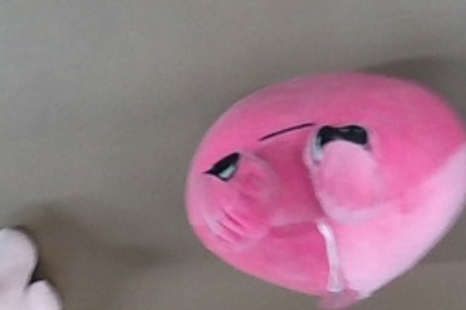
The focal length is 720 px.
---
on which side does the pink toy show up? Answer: Right
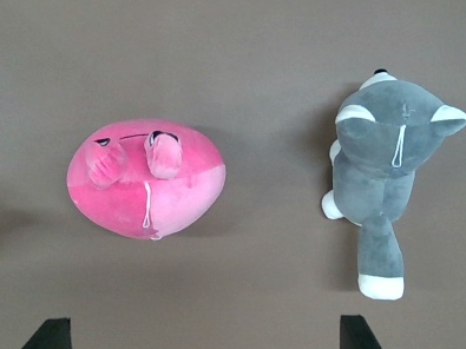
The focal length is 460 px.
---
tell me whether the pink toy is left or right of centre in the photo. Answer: Left
